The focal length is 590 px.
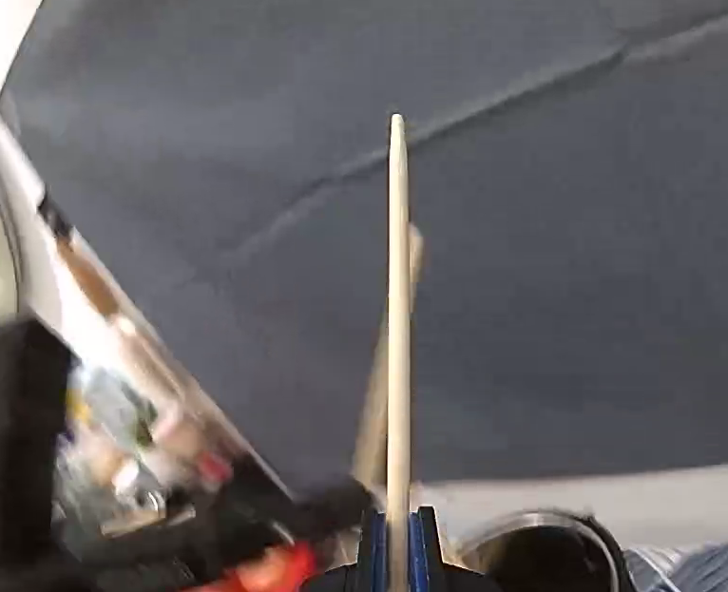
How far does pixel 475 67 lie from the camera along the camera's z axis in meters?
0.303

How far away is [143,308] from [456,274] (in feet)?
1.312

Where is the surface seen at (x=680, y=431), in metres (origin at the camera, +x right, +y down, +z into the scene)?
(0.229, 0.092, 0.369)

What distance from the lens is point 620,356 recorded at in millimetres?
362

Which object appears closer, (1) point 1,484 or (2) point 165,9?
(1) point 1,484

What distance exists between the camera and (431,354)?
451 millimetres

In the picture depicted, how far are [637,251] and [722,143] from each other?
0.282 ft

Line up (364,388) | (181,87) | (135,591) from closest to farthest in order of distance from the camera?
(135,591) → (181,87) → (364,388)

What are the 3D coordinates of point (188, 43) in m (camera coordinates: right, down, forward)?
(-0.128, -0.189, 0.388)

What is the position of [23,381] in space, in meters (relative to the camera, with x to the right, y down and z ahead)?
(-0.110, 0.024, 0.165)

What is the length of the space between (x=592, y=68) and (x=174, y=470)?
67.1 centimetres

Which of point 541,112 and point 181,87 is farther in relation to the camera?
point 181,87

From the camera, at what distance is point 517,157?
32.1 centimetres

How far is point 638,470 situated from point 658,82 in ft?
0.990

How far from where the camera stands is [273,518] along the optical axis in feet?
0.608

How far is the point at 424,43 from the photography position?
0.310 metres

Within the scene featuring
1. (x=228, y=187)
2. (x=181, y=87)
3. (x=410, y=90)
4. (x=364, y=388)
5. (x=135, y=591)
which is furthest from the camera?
(x=364, y=388)

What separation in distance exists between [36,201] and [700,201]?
0.684 meters

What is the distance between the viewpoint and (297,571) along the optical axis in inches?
18.77

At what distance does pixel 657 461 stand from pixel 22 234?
2.563 ft

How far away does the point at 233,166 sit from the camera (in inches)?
17.24

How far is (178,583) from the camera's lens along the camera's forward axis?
138 mm

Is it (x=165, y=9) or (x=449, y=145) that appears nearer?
(x=449, y=145)
